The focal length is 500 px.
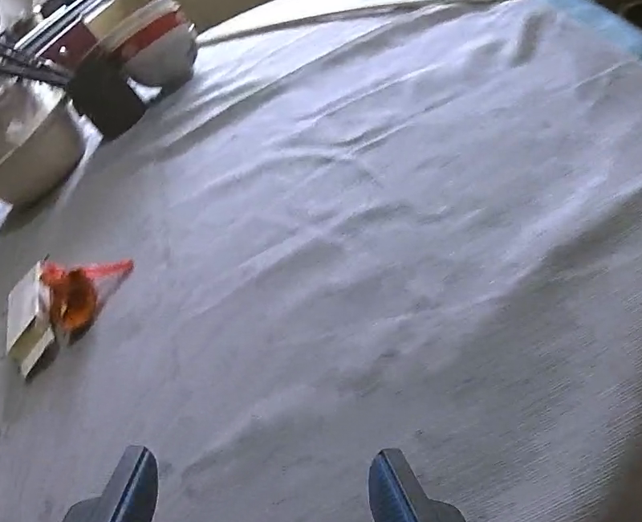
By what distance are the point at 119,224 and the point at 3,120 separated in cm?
26.7

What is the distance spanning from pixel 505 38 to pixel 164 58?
408mm

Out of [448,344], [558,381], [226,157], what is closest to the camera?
[558,381]

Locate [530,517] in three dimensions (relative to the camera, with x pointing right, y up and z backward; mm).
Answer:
(77, -87, -146)

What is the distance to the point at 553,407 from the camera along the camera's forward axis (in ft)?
0.557

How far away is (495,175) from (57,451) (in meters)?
0.309

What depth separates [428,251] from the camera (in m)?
0.250

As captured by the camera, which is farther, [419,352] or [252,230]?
[252,230]

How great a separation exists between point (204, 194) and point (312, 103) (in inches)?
4.87

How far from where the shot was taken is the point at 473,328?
0.209m

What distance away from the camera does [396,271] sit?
0.249 meters

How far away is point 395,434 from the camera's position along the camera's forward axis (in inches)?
7.50

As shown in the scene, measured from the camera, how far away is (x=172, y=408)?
0.245 meters

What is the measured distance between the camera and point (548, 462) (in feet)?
0.515

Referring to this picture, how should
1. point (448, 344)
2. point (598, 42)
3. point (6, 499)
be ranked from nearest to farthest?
point (448, 344)
point (6, 499)
point (598, 42)

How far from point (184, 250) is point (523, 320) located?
9.08 inches

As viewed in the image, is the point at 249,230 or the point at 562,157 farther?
the point at 249,230

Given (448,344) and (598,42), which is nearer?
(448,344)

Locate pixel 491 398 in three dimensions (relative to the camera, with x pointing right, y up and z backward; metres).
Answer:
(0.069, -0.053, -0.184)

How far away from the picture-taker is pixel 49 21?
1084mm

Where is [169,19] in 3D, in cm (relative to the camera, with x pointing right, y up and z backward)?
(-17.9, 31.1, -55.2)

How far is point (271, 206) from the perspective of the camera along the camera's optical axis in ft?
1.084

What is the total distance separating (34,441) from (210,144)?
0.295 m
